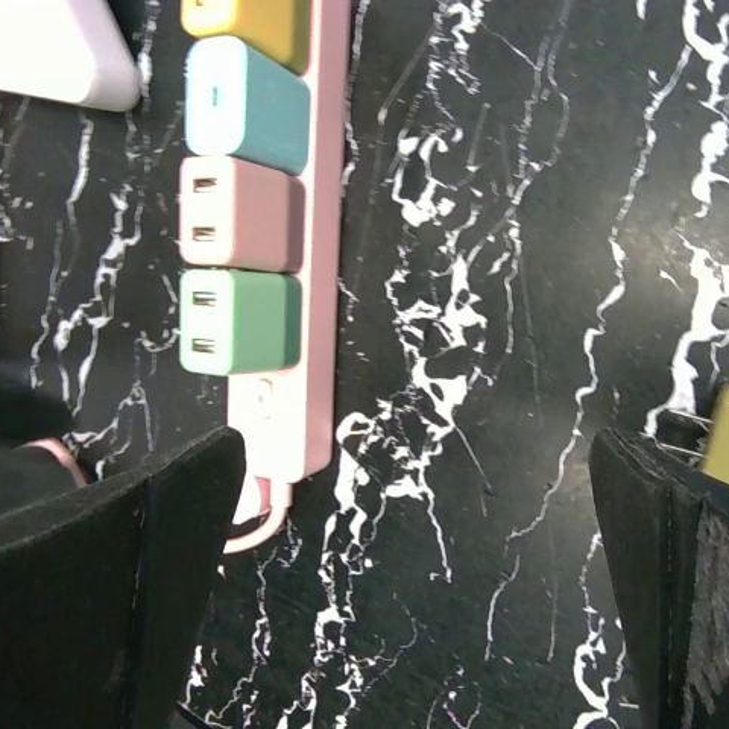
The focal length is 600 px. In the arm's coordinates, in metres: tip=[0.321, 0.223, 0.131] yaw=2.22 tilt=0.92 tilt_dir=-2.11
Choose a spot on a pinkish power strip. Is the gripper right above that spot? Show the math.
Pinkish power strip: at (281, 410)
Where the gripper would land: (541, 398)
Gap right in the picture ~ -0.112 m
Gap up in the picture ~ -0.008 m
Picture right, in the arm's axes = (cos(yaw), sin(yaw)) = (cos(2.22), sin(2.22)) = (-0.605, 0.797)
Picture up, in the arm's axes = (-sin(yaw), cos(yaw)) = (-0.797, -0.605)
Move = gap right * picture right + gap up * picture up = -0.112 * (-0.605, 0.797) + (-0.008) * (-0.797, -0.605) = (0.074, -0.084) m
Target = tip + move = (0.321, 0.223) + (0.074, -0.084) = (0.395, 0.139) m
Distance to move = sqrt(0.074**2 + (-0.084)**2) = 0.112 m
Lined up (within 0.02 m)? 0.112 >= 0.02, so no
